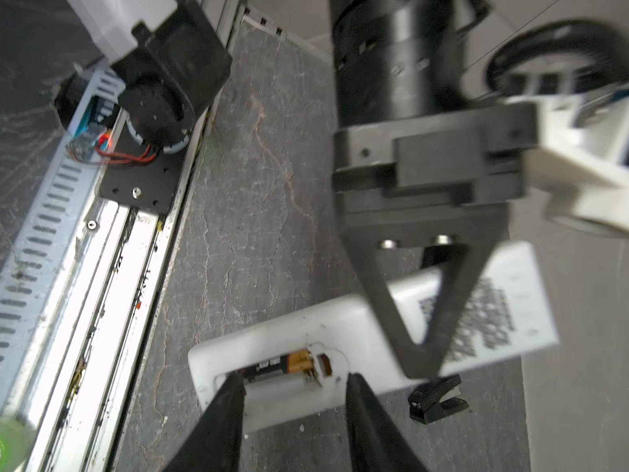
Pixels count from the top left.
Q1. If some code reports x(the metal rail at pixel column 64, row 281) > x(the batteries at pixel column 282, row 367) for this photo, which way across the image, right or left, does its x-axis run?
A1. left

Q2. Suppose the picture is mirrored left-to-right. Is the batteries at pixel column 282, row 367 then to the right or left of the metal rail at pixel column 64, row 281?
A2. left

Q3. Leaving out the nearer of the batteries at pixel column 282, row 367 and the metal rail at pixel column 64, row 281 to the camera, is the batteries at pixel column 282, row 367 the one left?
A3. no

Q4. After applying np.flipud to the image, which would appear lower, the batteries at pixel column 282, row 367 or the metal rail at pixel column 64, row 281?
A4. the metal rail

